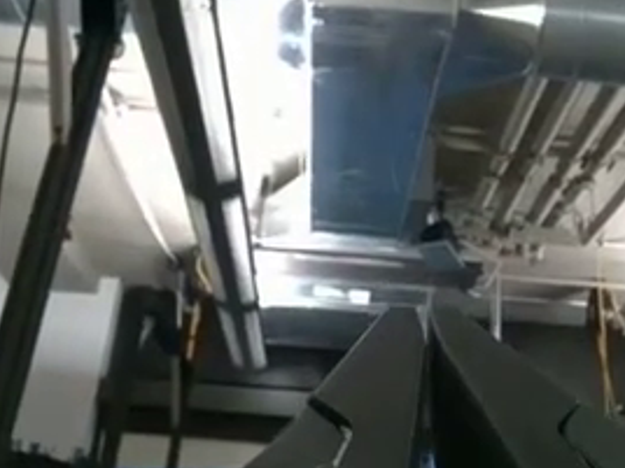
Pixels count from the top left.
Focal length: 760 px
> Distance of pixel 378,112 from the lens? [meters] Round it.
2.1
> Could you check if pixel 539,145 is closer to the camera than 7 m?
yes
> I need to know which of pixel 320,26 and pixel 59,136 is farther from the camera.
pixel 320,26
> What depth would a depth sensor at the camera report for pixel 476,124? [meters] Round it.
2.8
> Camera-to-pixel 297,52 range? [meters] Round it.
2.0
